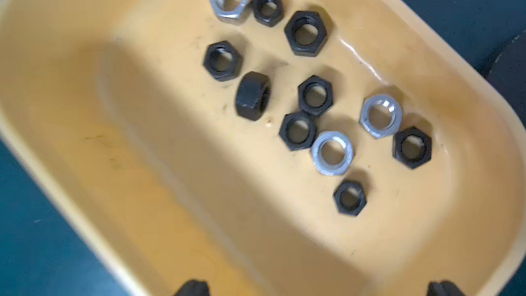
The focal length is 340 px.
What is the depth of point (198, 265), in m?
0.176
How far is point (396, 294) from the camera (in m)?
0.183
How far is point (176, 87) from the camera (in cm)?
21.4
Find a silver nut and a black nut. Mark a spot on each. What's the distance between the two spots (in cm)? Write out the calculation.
Silver nut: pixel (382, 100), depth: about 19.2 cm
Black nut: pixel (252, 94), depth: about 18.8 cm
Gap in the image plane: about 7.3 cm
Depth gap = 19.2 - 18.8 = 0.4 cm
Straight-line distance = sqrt(gap in the image plane^2 + depth gap^2) = sqrt(7.3^2 + 0.4^2) = 7.3 cm
